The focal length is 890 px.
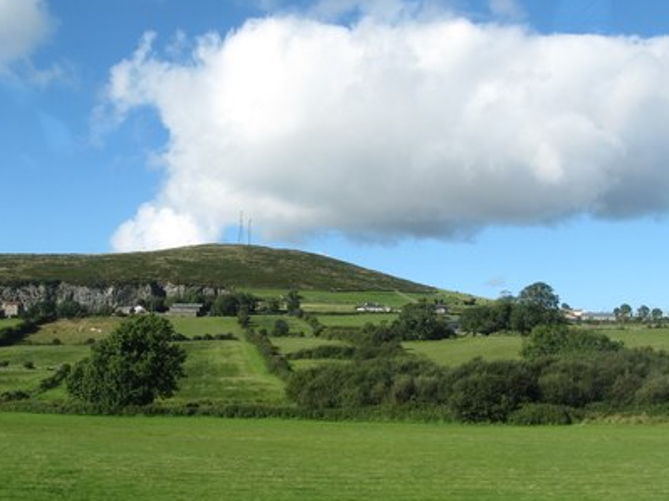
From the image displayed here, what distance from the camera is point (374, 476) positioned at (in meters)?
33.5

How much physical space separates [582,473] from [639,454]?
10.3 metres

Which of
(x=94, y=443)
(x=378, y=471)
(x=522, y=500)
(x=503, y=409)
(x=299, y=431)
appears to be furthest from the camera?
(x=503, y=409)

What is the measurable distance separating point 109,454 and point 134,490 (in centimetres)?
1234

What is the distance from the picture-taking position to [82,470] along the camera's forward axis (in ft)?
107

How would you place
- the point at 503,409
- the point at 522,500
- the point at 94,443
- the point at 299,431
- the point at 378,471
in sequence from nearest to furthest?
1. the point at 522,500
2. the point at 378,471
3. the point at 94,443
4. the point at 299,431
5. the point at 503,409

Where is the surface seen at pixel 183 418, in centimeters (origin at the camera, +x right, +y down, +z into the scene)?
(-1236, 1375, 7155)

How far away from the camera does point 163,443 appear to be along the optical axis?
159 ft

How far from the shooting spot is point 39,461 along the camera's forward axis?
115 ft

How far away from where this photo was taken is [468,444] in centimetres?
5030

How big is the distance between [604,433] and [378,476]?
106 ft

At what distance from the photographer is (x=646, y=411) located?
73298mm

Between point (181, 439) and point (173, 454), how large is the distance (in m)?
10.5

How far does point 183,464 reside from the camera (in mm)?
35957

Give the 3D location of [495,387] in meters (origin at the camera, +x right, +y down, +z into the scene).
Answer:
(13.53, 11.63, 74.65)

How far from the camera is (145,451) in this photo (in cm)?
4243

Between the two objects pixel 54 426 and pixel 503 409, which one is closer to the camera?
pixel 54 426

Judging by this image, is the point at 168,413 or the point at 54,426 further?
the point at 168,413

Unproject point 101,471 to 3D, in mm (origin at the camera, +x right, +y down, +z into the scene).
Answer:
(-8709, 8278, 32424)

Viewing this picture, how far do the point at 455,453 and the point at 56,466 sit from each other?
2028 cm

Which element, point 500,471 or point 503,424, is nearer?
point 500,471

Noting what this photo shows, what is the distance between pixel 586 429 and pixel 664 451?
1816cm

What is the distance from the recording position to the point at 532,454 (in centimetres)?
4402
